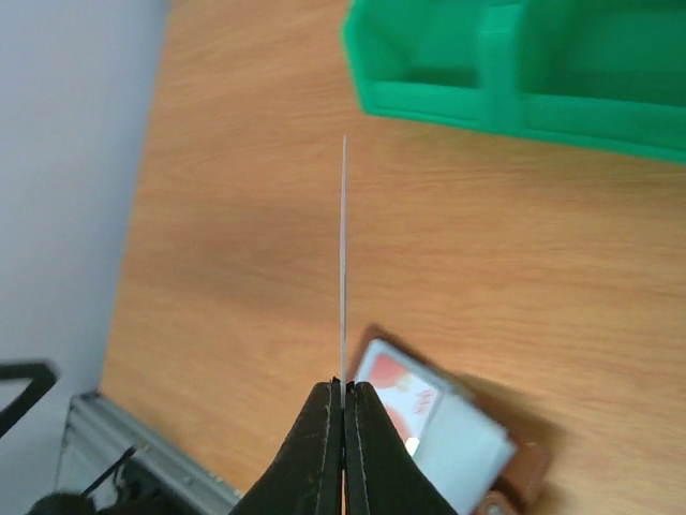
Tell me which of the spot at pixel x=522, y=157 and the spot at pixel x=341, y=401 sits nearer to the lens.
Options: the spot at pixel x=341, y=401 | the spot at pixel x=522, y=157
Answer:
the spot at pixel x=341, y=401
What distance separates the spot at pixel x=386, y=134 from the camera?
Options: 784 millimeters | 363 millimeters
Answer:
363 millimeters
Tell me the distance between the camera and the spot at pixel x=432, y=124.
Options: 335 millimeters | 645 millimeters | 174 millimeters
Answer:
335 millimeters
Distance of the spot at pixel x=413, y=297 from the lens?
Options: 208 millimeters | 325 millimeters
Answer:
325 millimeters
Need to know the nearer one: the spot at pixel x=19, y=320 or the spot at pixel x=107, y=315.
Options: the spot at pixel x=19, y=320 | the spot at pixel x=107, y=315
Answer:
the spot at pixel x=19, y=320
Estimate the real-world distance between the spot at pixel x=341, y=401 and the spot at pixel x=107, y=315.
Options: 2987 millimeters | 744 millimeters | 1491 millimeters
Answer:
744 millimeters
